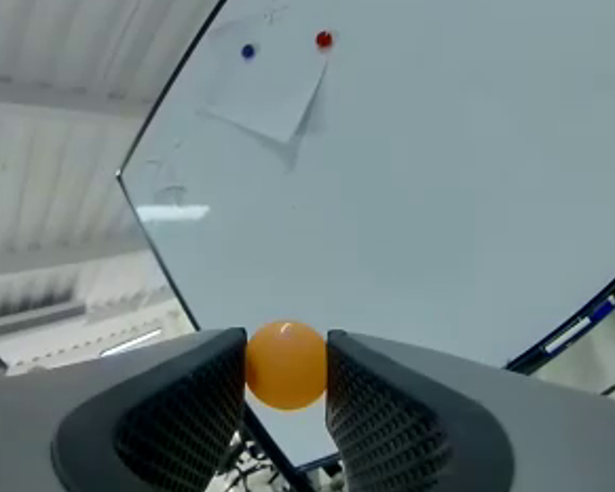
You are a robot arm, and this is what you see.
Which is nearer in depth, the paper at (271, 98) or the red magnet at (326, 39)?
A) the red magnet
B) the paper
A)
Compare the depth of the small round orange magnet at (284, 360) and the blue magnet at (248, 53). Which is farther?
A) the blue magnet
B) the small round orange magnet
A)
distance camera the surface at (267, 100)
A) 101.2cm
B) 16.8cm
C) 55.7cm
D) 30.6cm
C)
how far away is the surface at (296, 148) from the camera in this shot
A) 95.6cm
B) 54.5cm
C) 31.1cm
B)
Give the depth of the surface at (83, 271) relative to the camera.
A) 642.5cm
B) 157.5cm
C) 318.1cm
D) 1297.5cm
C)
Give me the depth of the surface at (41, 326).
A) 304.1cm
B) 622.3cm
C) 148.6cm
A)
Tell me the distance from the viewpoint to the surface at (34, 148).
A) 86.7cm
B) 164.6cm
B)
